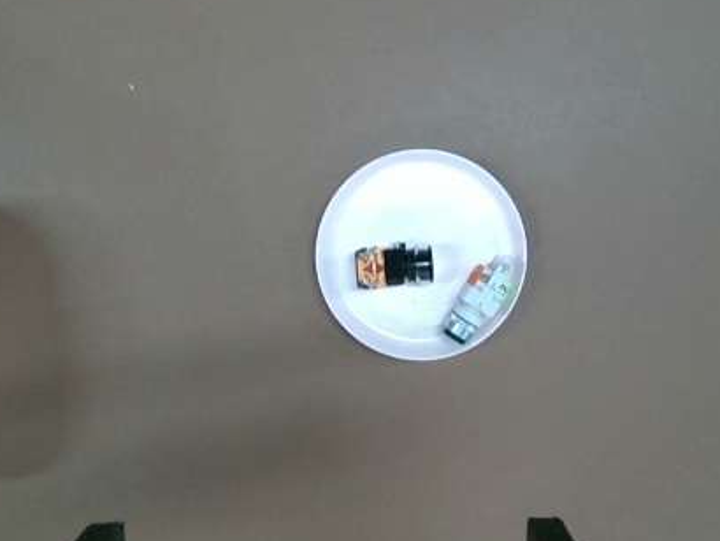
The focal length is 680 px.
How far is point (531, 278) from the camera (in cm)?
61.3
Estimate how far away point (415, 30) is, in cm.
59.3
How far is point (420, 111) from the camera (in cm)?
60.1
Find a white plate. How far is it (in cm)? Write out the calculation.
Position in the image: (434, 199)
Endpoints: (316, 254), (525, 254)
Size in the image = 525 - 316 = 209 px
Physical size ~ 18.4 cm
Distance = focal length * physical size / size in the image = 680 * 18.4 / 209 = 59.9 cm
